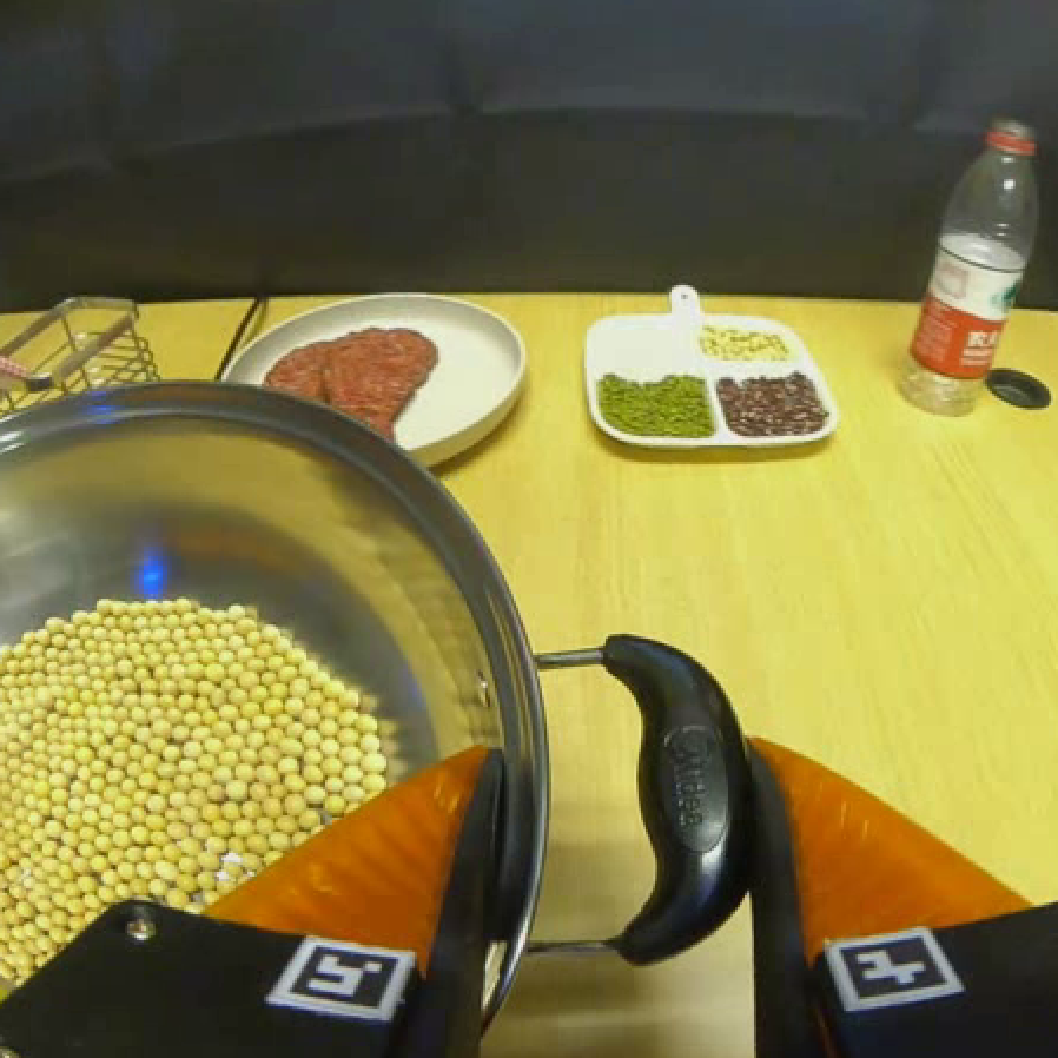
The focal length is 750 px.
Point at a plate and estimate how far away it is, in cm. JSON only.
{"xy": [644, 345], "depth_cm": 52.9}
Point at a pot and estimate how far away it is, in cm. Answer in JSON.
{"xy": [151, 491], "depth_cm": 22.8}
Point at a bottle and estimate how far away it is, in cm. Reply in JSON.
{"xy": [988, 220], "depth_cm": 41.0}
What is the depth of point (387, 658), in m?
0.20
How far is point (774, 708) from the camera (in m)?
0.31
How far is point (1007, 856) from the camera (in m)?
0.23
